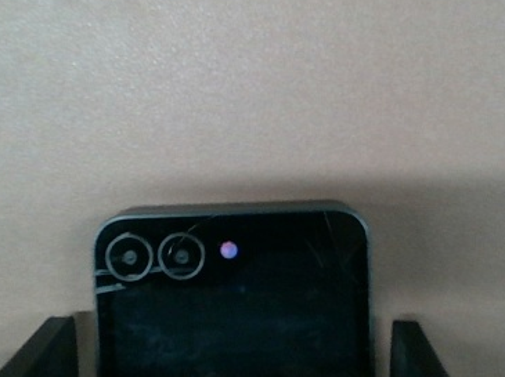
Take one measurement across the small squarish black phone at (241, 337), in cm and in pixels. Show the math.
Real size ~ 6.9 cm
Opposite edges: (98, 343), (370, 333)
Size in pixels = sqrt((370 - 98)**2 + (343 - 333)**2) = 272 px
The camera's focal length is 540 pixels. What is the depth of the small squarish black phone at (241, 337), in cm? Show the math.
Depth = focal length * real size / size in pixels = 540 * 6.9 / 272 = 13.7 cm
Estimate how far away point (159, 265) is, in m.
0.135
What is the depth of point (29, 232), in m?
0.150
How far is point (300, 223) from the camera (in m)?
0.136
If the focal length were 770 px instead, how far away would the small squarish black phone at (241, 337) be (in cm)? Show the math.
Depth = focal length * real size / size in pixels = 770 * 6.9 / 272 = 19.5 cm
